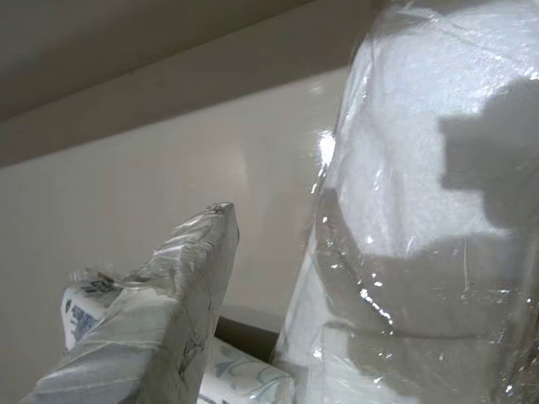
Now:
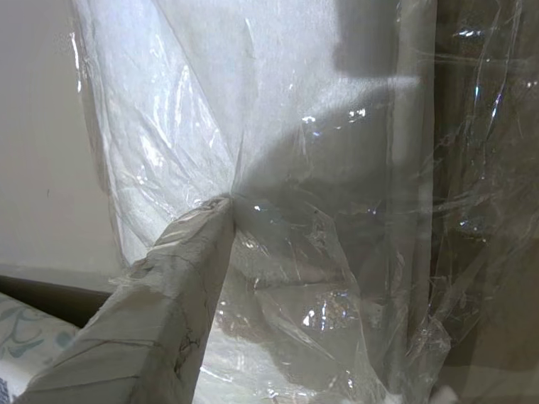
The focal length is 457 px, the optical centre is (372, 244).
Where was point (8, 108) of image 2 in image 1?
[238, 179]
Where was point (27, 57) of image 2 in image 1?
[272, 150]
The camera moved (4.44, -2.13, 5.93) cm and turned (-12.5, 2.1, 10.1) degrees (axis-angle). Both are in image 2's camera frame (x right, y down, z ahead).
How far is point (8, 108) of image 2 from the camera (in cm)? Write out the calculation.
Match in image 1: (238, 179)
Lens distortion: too large to triangulate
Estimated depth ≈ 16.3 cm
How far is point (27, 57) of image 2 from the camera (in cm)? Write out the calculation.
Match in image 1: (272, 150)
Lens distortion: small
Corrected for the turn = (272, 150) rotated by (12.5, -2.1, -10.1) degrees = (221, 61)
Parallax in x = 221 - 27 = 194 px
Pixels from centre = 221 - 372 = -151 px
Depth = (focal length × move right - pixels from centre × move ahead) / parallax = (457 × 4.44 - (-151) × 5.93) / 194 = (2029.08 - (-895.43)) / 194 = 2924.51 / 194 = 15.1 cm
